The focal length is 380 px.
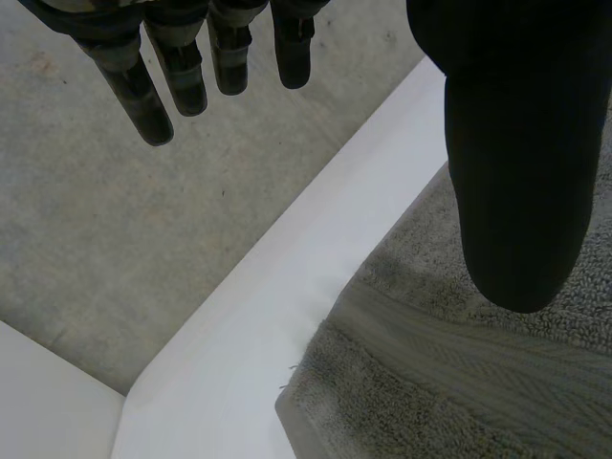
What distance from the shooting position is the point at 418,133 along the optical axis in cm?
47.4

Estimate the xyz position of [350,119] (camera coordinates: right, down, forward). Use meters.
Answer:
(0.080, -0.208, 0.687)

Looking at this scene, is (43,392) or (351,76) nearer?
(43,392)

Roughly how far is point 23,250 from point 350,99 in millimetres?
581

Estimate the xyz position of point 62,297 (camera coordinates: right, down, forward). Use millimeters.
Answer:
(-377, 101, 575)

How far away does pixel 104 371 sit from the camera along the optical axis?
0.608 m

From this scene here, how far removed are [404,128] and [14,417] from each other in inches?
23.50

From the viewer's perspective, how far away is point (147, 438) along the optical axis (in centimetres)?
42.7

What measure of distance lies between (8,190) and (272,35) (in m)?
0.467

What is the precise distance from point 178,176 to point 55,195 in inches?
6.99

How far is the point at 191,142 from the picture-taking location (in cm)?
60.6

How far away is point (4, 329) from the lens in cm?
53.5

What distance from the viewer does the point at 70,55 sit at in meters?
0.538

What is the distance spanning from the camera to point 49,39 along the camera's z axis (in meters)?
0.528

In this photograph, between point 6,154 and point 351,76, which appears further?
point 351,76

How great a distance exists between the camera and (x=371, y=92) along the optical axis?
694 mm

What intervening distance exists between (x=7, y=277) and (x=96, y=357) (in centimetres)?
17.7

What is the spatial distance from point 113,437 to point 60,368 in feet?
0.452

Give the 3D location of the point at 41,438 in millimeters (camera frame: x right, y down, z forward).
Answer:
(-303, 235, 426)

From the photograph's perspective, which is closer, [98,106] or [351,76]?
[98,106]

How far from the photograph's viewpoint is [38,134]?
53.8 cm
